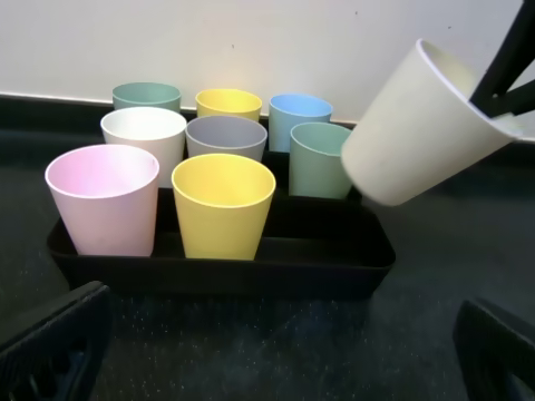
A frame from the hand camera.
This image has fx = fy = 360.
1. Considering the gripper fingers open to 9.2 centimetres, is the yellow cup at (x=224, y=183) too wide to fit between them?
no
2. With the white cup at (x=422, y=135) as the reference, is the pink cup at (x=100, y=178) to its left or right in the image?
left
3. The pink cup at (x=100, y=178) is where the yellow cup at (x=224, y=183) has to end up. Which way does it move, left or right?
left
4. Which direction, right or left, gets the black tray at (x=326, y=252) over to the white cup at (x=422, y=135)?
right
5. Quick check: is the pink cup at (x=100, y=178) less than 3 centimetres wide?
no
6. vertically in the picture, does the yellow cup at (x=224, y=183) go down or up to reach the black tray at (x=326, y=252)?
down
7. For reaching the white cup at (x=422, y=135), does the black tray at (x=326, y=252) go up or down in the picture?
up
